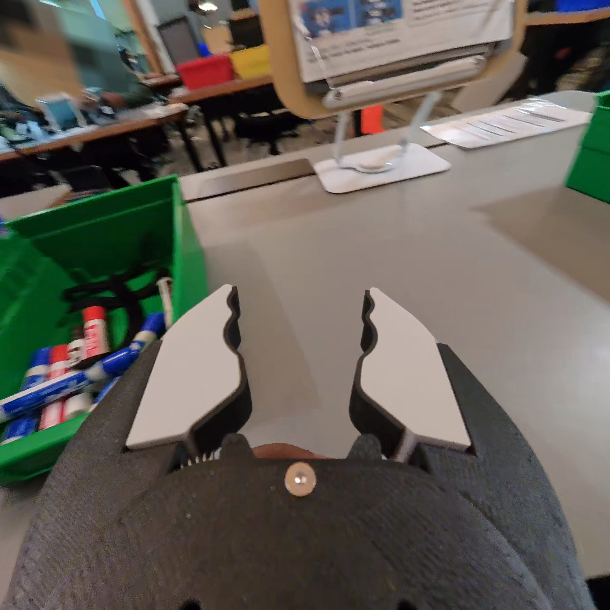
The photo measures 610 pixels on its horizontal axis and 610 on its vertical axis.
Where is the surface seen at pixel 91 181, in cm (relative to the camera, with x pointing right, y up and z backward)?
(-42.1, 24.2, -50.3)

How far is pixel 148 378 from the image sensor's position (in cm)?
7.5

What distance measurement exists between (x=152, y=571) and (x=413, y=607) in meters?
0.04

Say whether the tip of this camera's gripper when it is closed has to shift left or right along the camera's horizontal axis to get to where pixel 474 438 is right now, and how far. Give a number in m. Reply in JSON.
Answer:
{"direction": "right", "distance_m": 0.042}

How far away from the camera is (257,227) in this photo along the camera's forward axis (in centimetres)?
41.5

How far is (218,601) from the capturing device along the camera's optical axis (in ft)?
0.12

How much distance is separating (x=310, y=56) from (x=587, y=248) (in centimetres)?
39.7

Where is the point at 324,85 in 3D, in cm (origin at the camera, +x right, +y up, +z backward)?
(2.6, 29.2, -34.0)

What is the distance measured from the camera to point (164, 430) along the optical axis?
6.2 centimetres

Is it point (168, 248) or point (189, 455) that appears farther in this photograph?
point (168, 248)

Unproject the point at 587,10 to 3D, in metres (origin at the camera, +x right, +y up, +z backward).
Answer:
(1.611, 1.674, -1.457)

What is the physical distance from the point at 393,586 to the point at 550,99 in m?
0.98

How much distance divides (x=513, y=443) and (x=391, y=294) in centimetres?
22.3

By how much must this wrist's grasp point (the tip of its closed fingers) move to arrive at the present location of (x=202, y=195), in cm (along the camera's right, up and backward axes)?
(-21.5, 22.3, -39.9)

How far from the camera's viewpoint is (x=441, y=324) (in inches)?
9.45

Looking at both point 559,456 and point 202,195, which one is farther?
point 202,195

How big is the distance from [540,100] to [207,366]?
0.95 metres

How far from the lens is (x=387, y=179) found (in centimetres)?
45.6

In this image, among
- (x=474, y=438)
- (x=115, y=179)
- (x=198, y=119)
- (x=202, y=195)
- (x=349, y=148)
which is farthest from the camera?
(x=198, y=119)

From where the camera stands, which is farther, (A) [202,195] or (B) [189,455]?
(A) [202,195]

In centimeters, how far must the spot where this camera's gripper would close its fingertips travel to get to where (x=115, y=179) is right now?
237.6

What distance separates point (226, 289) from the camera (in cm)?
11.9

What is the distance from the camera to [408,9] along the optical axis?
1.041 ft

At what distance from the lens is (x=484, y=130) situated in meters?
0.54

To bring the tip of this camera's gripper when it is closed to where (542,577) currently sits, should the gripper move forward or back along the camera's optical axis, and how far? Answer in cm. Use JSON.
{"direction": "back", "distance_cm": 10.3}

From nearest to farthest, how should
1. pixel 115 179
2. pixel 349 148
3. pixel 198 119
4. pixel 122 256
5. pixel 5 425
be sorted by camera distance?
1. pixel 5 425
2. pixel 122 256
3. pixel 349 148
4. pixel 115 179
5. pixel 198 119

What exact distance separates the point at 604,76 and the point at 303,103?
3.31m
